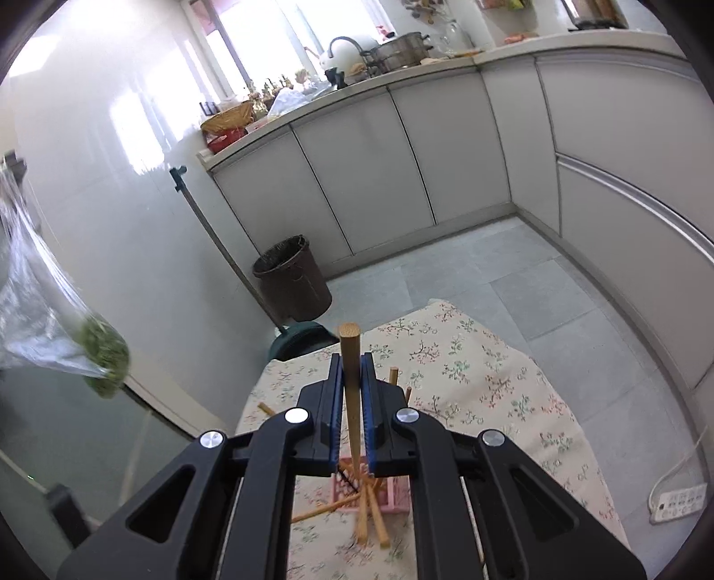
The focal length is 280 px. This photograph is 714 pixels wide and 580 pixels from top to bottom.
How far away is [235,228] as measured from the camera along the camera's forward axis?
3.598 feet

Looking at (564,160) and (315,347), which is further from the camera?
(315,347)

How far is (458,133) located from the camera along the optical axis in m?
0.918

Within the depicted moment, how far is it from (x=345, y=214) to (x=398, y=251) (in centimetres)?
30.7

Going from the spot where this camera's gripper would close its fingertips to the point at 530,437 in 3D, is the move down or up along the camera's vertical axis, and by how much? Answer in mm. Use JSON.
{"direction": "down", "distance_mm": 160}

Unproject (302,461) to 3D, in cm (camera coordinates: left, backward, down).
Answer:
(1.4, -6.5, 4.6)

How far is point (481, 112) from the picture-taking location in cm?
85.2

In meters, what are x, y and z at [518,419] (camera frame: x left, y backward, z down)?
(-0.240, -0.315, 0.180)

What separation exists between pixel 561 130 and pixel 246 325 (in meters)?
1.254

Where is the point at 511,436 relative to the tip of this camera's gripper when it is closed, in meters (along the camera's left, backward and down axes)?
(-0.222, -0.172, 0.162)

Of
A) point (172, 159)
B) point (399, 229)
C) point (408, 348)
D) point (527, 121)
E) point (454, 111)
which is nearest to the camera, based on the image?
point (408, 348)

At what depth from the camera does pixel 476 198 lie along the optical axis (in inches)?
43.20

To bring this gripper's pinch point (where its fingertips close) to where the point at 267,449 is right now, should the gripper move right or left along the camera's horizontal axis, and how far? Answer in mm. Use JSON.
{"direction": "left", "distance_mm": 23}

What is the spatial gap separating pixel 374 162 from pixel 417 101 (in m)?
0.315

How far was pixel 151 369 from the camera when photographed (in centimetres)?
40.9

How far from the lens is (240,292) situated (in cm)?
100.3

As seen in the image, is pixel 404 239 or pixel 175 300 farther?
pixel 404 239

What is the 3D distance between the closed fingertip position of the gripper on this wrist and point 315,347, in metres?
0.855

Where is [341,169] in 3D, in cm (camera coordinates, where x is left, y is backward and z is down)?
(4.3, -101.9, -50.3)

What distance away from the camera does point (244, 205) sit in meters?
1.091

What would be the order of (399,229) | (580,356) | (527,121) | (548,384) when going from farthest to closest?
(399,229), (527,121), (580,356), (548,384)

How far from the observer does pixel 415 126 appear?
0.910 m

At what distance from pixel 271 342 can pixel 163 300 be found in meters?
0.539

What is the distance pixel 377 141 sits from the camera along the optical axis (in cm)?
95.0

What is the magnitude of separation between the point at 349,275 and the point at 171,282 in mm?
826

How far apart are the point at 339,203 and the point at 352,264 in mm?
312
